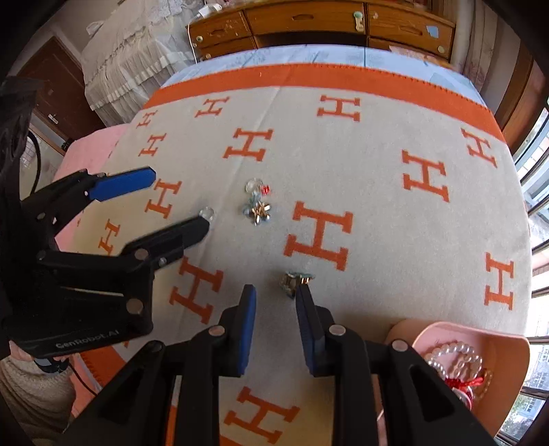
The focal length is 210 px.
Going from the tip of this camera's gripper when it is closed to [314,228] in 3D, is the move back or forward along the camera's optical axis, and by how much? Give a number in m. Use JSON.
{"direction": "forward", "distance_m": 0.025}

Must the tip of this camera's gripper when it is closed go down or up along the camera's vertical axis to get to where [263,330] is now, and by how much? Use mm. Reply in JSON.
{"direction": "down", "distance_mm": 30}

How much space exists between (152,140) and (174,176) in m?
0.119

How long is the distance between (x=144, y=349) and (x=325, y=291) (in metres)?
0.114

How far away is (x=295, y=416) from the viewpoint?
110mm

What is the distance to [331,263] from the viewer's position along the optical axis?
0.142 metres

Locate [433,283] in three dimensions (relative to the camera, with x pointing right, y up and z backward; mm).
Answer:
(115, -34, -117)

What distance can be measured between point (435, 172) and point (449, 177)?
0.016 meters

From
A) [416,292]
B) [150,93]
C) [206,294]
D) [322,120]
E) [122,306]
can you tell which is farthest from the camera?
[150,93]

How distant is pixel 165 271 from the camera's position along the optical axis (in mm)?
175

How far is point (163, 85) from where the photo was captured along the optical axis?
0.355 metres

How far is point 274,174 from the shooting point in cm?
17.8

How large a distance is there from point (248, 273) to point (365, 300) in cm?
8.7

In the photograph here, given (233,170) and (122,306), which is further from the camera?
(233,170)

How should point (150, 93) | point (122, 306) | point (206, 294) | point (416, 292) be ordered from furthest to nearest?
point (150, 93), point (206, 294), point (416, 292), point (122, 306)

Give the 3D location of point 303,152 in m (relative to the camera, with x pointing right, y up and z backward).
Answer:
(0.025, 0.076, -0.179)

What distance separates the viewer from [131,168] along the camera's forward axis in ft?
0.826

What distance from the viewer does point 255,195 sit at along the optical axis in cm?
17.4

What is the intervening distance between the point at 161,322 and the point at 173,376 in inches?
4.76

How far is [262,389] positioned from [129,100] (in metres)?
1.806

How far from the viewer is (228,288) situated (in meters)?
0.155

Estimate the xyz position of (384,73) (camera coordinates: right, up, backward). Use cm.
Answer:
(15.4, 22.9, -19.7)

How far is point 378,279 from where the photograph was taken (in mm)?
130

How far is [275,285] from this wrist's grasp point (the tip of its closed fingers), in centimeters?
1.8

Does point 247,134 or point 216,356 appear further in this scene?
point 247,134

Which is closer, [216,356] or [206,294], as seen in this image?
[216,356]

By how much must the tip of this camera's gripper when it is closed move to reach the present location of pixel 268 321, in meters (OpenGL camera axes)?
(-0.006, -0.024, -0.011)
